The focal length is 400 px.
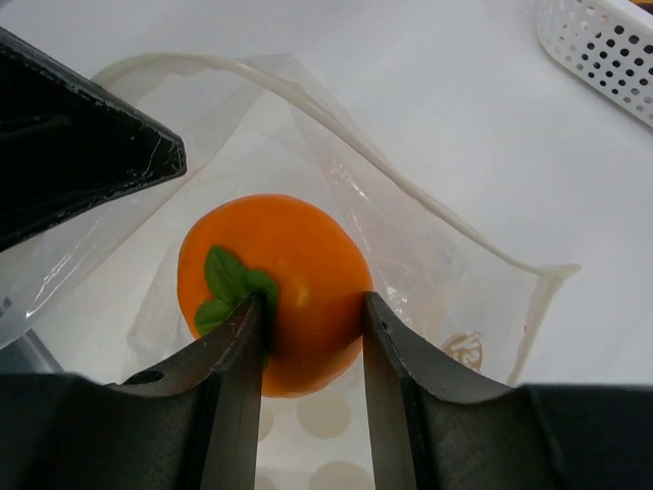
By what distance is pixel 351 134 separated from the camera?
1.084 ft

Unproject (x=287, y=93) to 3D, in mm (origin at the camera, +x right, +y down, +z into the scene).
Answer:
(-34, -135, 347)

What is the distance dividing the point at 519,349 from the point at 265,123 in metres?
0.264

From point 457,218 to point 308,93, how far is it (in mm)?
166

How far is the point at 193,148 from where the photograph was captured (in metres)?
0.336

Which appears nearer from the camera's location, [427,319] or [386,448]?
[386,448]

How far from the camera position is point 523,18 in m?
0.355

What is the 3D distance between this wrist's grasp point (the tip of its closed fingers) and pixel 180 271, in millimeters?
56

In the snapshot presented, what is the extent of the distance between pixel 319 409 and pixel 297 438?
24mm

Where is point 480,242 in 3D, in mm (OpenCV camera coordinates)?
(115, -4, 298)

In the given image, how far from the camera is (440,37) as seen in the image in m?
0.355

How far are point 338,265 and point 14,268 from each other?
0.307 m

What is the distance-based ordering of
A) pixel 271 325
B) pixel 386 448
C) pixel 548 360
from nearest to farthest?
pixel 386 448, pixel 271 325, pixel 548 360

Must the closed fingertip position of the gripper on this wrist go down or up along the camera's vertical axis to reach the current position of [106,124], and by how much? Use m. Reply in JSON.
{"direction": "up", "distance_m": 0.053}

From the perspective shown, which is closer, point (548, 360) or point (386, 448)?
point (386, 448)

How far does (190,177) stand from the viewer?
329 millimetres

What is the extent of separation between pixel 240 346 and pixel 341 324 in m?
0.053

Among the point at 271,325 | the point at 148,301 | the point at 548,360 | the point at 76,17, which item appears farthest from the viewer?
the point at 76,17

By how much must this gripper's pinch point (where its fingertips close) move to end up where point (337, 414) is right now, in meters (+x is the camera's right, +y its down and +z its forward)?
(0.011, 0.093, 0.122)

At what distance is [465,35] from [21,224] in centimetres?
37.4

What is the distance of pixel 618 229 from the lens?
295 millimetres

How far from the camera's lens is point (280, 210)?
0.482 ft

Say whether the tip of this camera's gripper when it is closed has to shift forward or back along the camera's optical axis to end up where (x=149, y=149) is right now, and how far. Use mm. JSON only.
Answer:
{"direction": "back", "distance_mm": 34}

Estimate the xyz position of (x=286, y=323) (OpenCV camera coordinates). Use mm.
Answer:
(-14, 25, 135)

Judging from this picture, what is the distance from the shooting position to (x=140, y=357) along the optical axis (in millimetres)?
290

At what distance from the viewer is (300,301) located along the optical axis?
134 millimetres

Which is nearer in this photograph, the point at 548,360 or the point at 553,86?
the point at 548,360
